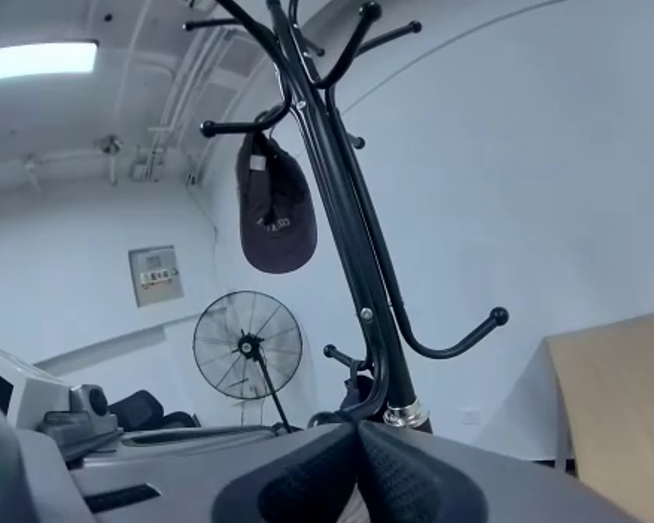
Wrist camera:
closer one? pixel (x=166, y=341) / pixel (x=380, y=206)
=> pixel (x=380, y=206)
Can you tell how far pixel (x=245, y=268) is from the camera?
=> approx. 209 cm
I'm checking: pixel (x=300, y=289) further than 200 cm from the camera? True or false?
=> false
